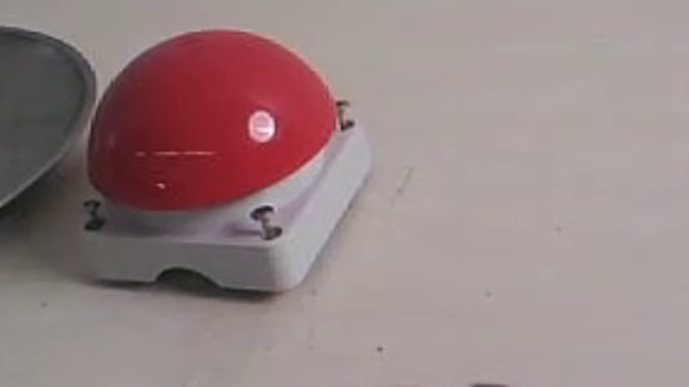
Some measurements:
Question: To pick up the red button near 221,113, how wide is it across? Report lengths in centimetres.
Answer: Looks like 8.5 centimeters.

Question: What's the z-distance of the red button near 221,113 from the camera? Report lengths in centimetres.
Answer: The camera is 40.4 centimeters from the red button near 221,113.

